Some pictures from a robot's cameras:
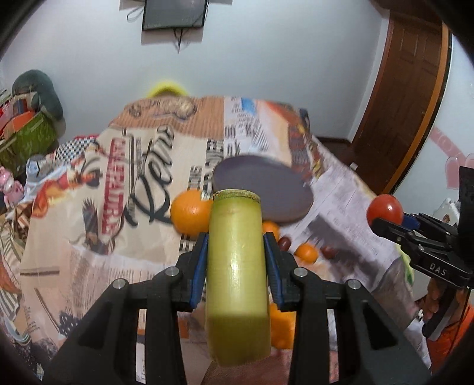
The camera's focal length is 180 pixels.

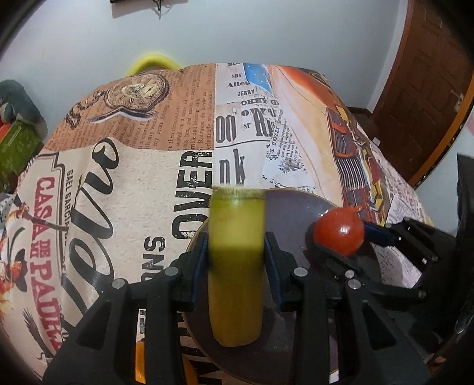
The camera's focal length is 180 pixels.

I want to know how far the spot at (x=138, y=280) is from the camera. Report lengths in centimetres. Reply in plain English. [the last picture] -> Roughly 13.6 centimeters from the viewpoint.
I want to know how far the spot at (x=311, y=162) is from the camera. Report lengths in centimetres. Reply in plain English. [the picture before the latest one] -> Close to 44.4 centimeters.
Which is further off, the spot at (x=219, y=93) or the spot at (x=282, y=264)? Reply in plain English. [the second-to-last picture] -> It would be the spot at (x=219, y=93).
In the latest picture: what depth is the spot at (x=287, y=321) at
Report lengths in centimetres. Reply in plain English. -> Around 12.1 centimeters.
